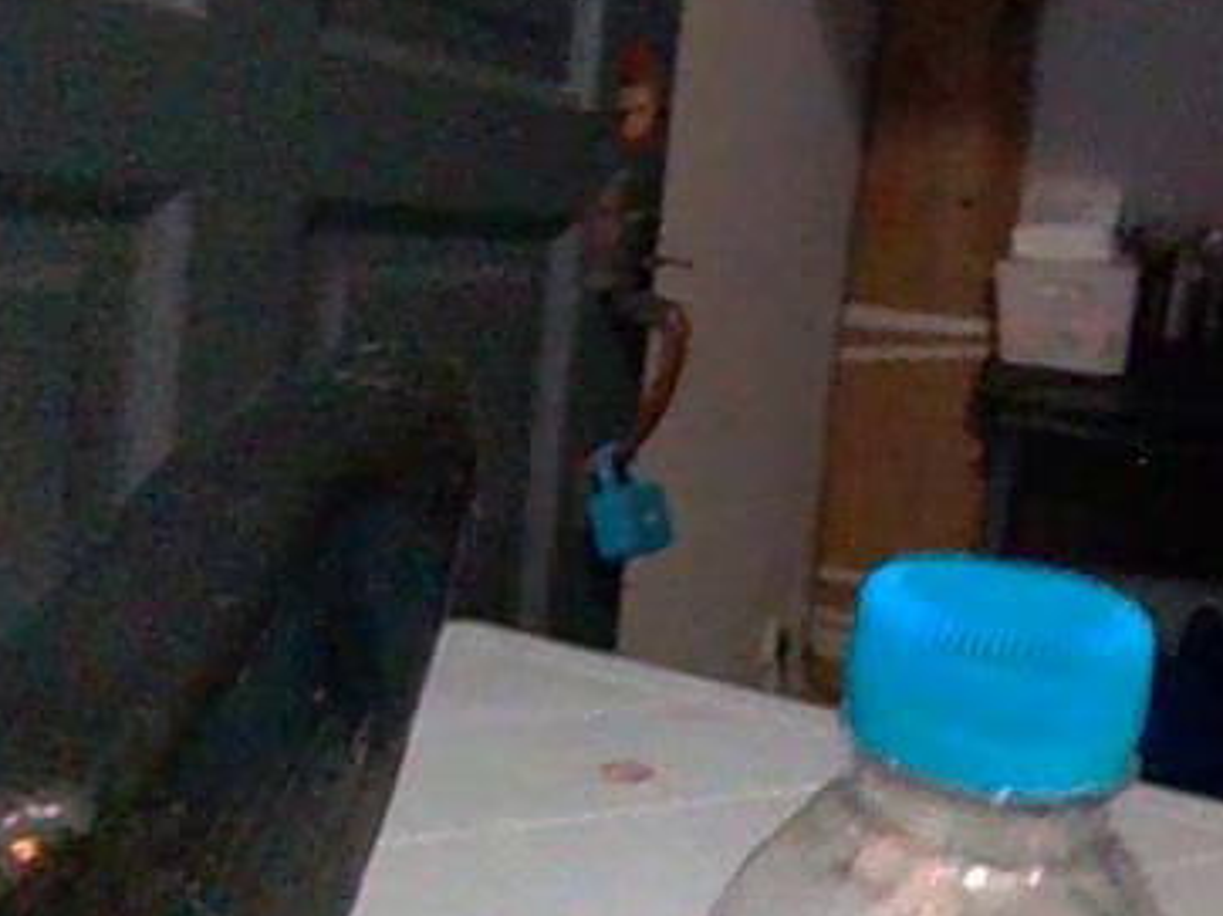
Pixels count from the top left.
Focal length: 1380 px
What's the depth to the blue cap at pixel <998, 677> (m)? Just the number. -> 0.121
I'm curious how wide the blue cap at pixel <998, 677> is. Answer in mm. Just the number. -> 28
